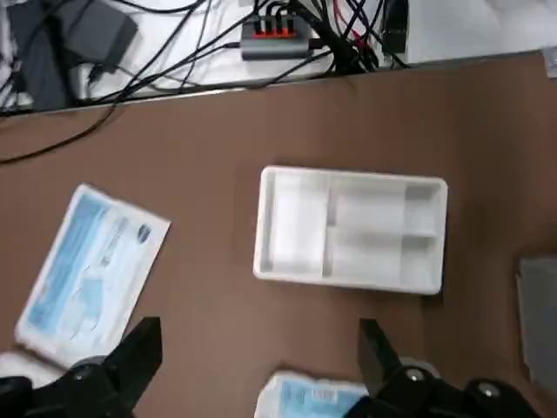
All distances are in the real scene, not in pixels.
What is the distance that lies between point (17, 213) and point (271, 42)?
1.473ft

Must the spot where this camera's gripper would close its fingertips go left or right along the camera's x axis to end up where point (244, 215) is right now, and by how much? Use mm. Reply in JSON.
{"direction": "left", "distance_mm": 41}

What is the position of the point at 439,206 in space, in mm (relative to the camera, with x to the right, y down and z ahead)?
(202, -9, 425)

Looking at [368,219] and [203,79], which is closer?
[368,219]

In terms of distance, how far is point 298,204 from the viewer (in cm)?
46.6

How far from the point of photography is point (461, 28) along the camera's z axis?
463mm

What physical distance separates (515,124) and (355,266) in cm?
28.5

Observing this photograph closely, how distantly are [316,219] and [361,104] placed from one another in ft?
0.560

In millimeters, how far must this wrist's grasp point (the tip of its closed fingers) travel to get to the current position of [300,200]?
320

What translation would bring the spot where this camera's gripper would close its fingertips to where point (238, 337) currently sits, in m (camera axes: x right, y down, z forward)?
(-0.049, 0.121, 0.311)

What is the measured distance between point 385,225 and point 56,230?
1.559 ft

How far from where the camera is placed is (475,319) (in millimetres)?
442

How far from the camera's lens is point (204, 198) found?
47.8 centimetres

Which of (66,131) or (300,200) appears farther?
(66,131)

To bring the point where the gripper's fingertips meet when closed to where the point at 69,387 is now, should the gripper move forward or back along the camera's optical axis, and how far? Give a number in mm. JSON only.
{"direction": "back", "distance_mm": 65}

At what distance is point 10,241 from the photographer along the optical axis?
49.9cm

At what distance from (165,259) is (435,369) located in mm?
396

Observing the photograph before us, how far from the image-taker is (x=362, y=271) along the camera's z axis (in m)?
0.455

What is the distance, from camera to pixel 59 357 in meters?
0.478

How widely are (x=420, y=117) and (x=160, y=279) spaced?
42.7cm

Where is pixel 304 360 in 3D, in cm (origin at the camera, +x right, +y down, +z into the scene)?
(3.3, 19.9, 45.8)

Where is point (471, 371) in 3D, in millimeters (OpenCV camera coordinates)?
(252, 207, 440)

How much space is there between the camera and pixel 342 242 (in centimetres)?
45.9

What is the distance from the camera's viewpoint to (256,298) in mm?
467
